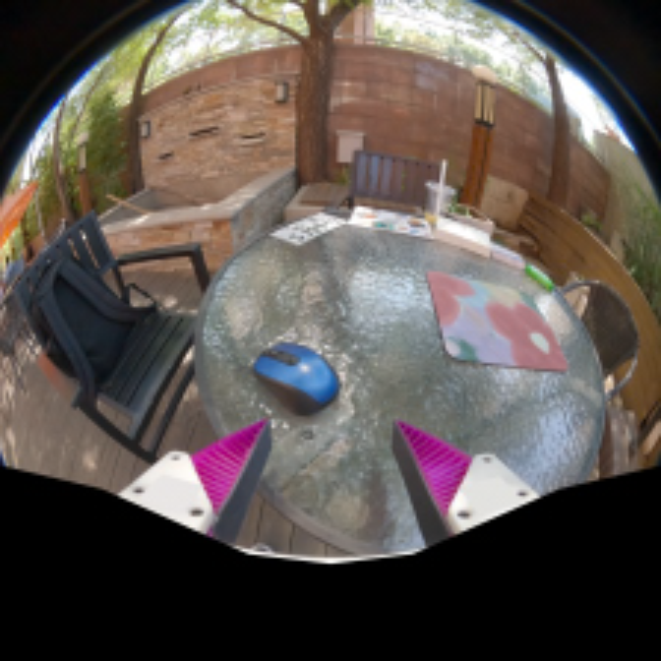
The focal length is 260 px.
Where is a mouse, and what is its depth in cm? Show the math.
Pixel: (296, 376)
Edge pixels: (278, 395), (318, 355)
Size in the image = √((318 − 278)² + (395 − 355)²) = 57 px
Actual size ≈ 5.4 cm
Distance = focal length × actual size ÷ size in the image = 260 × 5.4 ÷ 57 = 24.6 cm
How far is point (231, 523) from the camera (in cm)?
7.1
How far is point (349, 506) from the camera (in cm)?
17.9
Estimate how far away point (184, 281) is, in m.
1.70
